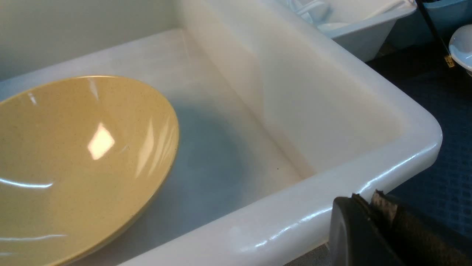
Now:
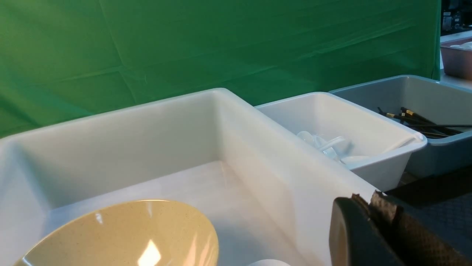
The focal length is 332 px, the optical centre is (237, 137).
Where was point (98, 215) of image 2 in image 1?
[31, 95]
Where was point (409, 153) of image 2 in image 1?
[394, 20]
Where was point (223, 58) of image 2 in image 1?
out of view
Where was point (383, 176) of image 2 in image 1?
[362, 46]
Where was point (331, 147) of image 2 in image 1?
[307, 12]
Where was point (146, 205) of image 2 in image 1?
[89, 83]
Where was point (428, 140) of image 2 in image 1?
[419, 4]
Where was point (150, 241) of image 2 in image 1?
[101, 123]
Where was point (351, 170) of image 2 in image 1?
[333, 38]
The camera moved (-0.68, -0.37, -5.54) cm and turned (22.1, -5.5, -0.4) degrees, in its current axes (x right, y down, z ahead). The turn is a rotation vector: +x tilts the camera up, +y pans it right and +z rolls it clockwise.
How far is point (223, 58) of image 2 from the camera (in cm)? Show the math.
Same point in image 1: out of view, so can't triangulate
Estimated depth ≈ 67.2 cm
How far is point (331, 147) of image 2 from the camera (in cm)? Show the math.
Same point in image 1: (307, 12)
Lens distortion: small
Without the rotation = (307, 12) rotated by (-22.1, 5.5, 0.4) degrees = (336, 145)
Parallax in x = 336 − 331 = 5 px, too small to triangulate
Estimated depth ≈ 62.9 cm
